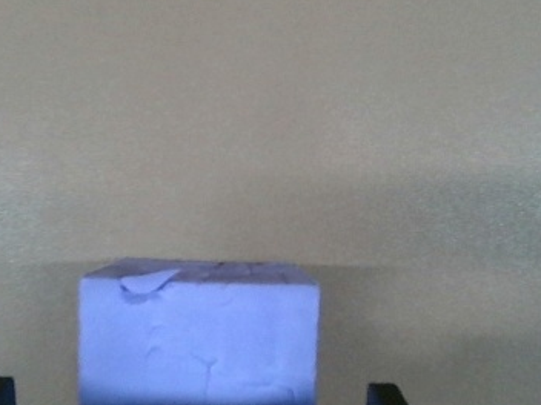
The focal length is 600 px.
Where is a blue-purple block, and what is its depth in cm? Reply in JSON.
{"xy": [199, 350], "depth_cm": 15.1}
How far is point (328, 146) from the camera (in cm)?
21.1
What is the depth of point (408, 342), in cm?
20.8
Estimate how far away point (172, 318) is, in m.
0.151
